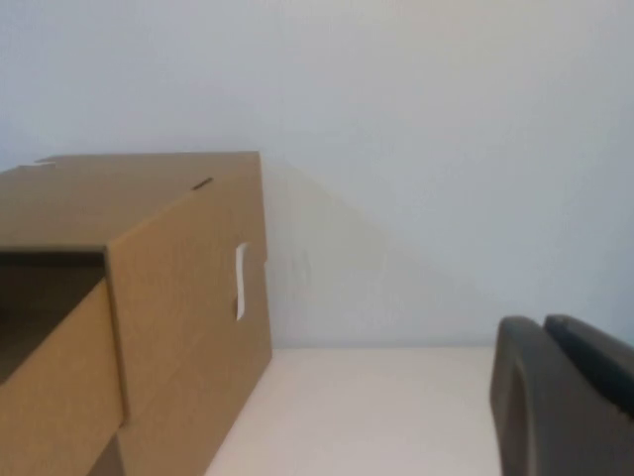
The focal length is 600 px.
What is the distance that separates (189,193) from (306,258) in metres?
0.266

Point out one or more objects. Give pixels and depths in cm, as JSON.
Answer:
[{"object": "box", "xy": [189, 298], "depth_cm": 53.3}, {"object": "pale wall", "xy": [416, 119], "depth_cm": 67.7}]

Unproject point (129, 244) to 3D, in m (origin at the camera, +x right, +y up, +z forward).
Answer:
(-0.129, 0.000, 0.432)

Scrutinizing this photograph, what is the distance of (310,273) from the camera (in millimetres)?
772

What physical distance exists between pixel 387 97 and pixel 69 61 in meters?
0.364

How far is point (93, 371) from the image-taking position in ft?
1.310

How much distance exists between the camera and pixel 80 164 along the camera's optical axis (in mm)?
697

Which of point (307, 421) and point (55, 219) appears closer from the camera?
point (55, 219)

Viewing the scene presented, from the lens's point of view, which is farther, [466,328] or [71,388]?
[466,328]

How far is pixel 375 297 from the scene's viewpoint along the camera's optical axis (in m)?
0.777

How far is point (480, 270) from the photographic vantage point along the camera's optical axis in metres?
0.747

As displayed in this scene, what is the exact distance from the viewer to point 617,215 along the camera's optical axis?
0.703 metres

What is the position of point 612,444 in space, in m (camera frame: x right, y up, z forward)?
(0.031, -0.021, 0.062)

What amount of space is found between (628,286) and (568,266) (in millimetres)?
78

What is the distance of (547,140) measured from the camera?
2.214ft

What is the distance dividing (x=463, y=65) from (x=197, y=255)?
1.159 ft

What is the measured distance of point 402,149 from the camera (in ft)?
2.274

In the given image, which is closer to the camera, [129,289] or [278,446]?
[129,289]
